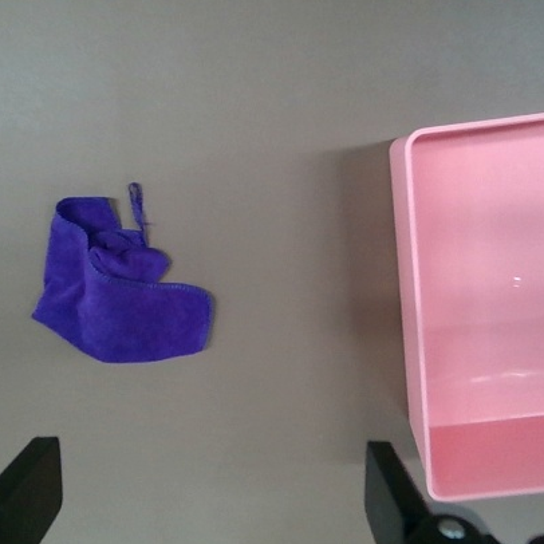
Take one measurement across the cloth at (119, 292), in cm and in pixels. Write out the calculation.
Actual size ≈ 16.9 cm
Endpoints: (97, 197), (135, 362)
Size in pixels = √((135 − 97)² + (362 − 197)²) = 169 px
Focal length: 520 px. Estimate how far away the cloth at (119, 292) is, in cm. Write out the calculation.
Distance from the camera = focal length × actual size ÷ size in pixels = 520 × 16.9 ÷ 169 = 52.0 cm
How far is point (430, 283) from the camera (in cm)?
50.2
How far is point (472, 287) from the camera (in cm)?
50.1
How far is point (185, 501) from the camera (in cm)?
57.8
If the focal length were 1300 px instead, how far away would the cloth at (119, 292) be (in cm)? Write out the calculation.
Distance from the camera = focal length × actual size ÷ size in pixels = 1300 × 16.9 ÷ 169 = 130.0 cm
